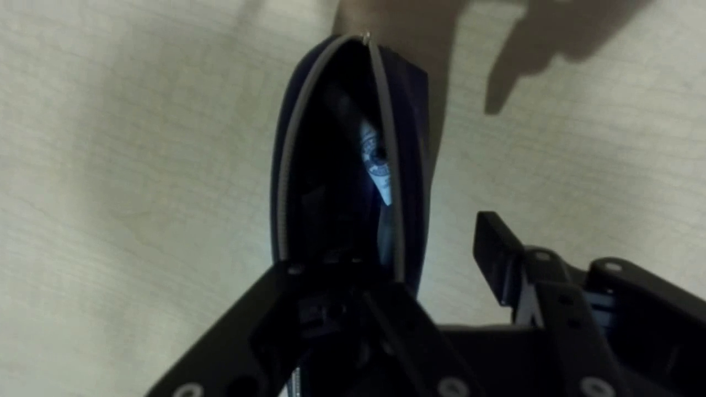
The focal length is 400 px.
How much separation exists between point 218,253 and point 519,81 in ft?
0.717

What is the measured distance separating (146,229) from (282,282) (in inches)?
8.31

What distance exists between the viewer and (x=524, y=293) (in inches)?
4.90

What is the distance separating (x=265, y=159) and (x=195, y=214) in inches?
2.57

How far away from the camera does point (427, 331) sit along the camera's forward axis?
0.086m

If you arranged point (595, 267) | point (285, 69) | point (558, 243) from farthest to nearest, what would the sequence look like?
point (558, 243) > point (285, 69) > point (595, 267)

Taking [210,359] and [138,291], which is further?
[138,291]

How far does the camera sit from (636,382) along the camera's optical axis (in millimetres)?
78

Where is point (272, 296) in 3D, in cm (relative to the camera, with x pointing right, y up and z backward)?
(-2.1, -2.5, -10.5)

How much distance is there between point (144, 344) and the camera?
0.320m

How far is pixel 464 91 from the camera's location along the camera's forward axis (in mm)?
225

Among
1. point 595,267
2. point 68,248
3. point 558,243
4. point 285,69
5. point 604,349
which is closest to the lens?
point 604,349

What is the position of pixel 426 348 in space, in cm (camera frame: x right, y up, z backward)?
(1.4, -2.9, -8.0)

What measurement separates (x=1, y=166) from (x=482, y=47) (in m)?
0.321

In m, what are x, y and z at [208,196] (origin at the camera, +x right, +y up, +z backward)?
(-0.096, 0.002, -0.265)

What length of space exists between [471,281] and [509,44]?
5.81 inches

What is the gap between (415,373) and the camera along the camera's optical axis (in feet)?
0.238

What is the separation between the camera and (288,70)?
23.1 centimetres

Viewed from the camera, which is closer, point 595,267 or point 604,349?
point 604,349

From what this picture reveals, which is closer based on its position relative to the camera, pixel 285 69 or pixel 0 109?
pixel 285 69

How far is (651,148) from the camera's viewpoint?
0.227 metres

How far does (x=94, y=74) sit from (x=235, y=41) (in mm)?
93

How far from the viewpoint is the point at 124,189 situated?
27.2cm
